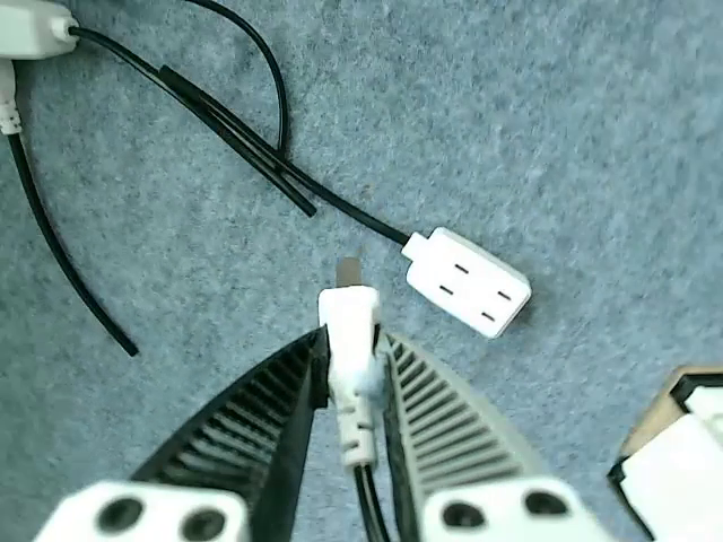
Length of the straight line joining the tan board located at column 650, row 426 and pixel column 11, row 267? 13 inches
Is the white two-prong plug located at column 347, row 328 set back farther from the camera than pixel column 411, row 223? no
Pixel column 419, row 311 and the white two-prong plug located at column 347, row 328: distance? 5 inches
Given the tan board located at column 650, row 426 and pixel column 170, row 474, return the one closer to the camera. pixel column 170, row 474
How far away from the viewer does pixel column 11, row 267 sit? 11 inches
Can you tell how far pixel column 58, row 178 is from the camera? 10 inches
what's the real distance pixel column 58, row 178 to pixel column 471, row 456 10 inches
